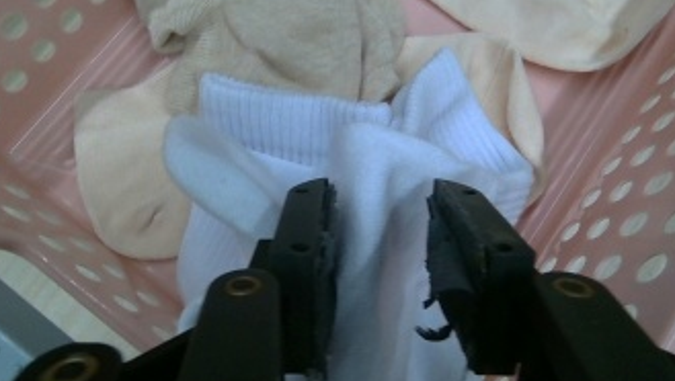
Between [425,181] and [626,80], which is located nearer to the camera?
[425,181]

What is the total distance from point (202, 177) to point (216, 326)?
6.6 centimetres

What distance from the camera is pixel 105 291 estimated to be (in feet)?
0.45

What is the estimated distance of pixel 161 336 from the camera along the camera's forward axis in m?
0.13

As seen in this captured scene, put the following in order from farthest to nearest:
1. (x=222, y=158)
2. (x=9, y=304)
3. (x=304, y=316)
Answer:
(x=222, y=158)
(x=9, y=304)
(x=304, y=316)

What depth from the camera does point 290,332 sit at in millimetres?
76

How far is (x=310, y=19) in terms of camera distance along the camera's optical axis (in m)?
0.17

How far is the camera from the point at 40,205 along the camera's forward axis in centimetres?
15.9

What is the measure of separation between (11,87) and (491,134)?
0.18 meters

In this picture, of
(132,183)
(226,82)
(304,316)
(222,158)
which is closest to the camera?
(304,316)

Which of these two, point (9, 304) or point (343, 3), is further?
point (343, 3)

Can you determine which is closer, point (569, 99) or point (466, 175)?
point (466, 175)

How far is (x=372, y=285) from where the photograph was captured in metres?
0.09

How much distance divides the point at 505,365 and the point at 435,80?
10.2 centimetres

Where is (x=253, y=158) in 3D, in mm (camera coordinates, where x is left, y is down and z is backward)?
(26, -10, -140)

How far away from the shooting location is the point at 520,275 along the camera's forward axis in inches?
2.93

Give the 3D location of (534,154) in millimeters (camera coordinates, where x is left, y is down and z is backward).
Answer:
(-76, -14, -171)

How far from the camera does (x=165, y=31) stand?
168 mm

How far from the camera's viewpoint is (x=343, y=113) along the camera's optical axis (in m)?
0.14

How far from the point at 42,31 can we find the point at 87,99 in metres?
0.03

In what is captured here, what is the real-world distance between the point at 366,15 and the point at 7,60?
0.423 feet

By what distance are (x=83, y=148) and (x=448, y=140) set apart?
0.14 meters

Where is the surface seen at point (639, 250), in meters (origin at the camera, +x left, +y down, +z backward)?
(-0.081, 0.016, -0.117)
